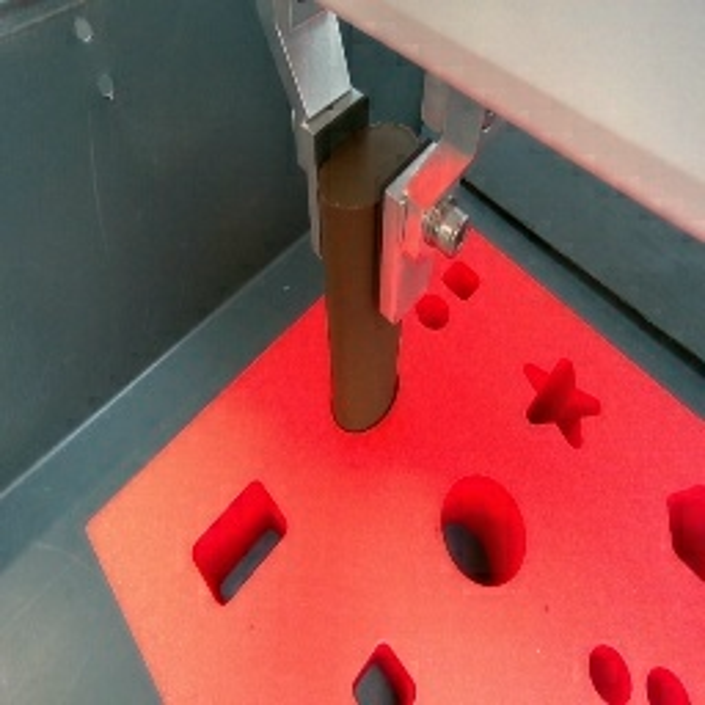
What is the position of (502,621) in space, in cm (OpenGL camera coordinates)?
(5.9, -7.6, -16.0)

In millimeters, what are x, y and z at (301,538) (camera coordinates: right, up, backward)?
(-17, -56, -172)

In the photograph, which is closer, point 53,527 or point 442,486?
point 442,486

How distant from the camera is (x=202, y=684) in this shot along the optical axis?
14.9cm

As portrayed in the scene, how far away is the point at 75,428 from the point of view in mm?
244

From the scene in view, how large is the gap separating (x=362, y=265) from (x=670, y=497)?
0.527 feet

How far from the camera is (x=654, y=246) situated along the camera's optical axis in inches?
10.86

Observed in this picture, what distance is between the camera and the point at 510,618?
16.0 centimetres

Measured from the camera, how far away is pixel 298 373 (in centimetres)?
20.6

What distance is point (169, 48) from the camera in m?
0.216

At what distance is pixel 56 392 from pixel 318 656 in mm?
178

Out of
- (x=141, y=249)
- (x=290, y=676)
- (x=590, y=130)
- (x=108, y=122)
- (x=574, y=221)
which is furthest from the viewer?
(x=574, y=221)

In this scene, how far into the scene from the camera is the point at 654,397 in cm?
20.2

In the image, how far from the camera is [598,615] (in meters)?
0.161

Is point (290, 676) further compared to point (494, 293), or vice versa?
point (494, 293)

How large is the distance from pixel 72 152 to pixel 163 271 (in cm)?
6.5

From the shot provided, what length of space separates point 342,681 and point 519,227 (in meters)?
0.272

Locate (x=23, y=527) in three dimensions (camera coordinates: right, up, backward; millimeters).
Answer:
(-166, -68, -220)

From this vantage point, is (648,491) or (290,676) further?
(648,491)

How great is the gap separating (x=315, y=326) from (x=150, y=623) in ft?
0.392

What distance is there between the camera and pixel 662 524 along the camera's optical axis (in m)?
0.177

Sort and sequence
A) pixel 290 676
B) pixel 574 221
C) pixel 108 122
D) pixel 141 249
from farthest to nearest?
pixel 574 221
pixel 141 249
pixel 108 122
pixel 290 676

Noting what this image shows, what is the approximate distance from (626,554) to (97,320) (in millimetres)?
267
